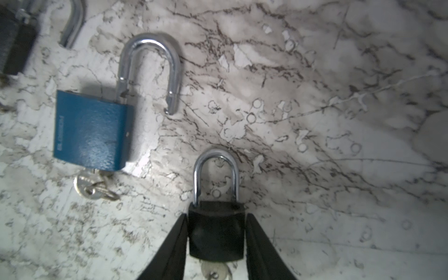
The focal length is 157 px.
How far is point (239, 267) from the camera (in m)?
0.101
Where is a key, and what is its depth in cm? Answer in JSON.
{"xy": [215, 269], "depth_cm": 9.8}
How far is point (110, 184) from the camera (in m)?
0.099
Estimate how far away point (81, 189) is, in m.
0.092
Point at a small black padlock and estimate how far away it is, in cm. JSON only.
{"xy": [216, 233], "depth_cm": 8.3}
